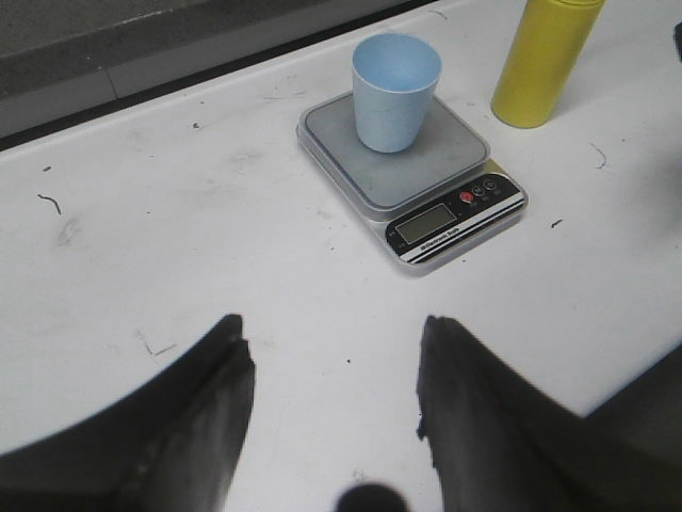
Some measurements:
**closer to camera: the point at (558, 18) or the point at (243, 115)?**
point at (558, 18)

**Compute the depth of the point at (275, 466) in camera coordinates. Answer in m. Number only.**
0.361

**Depth to the point at (77, 201), please. Answer in m. Number only.**
0.488

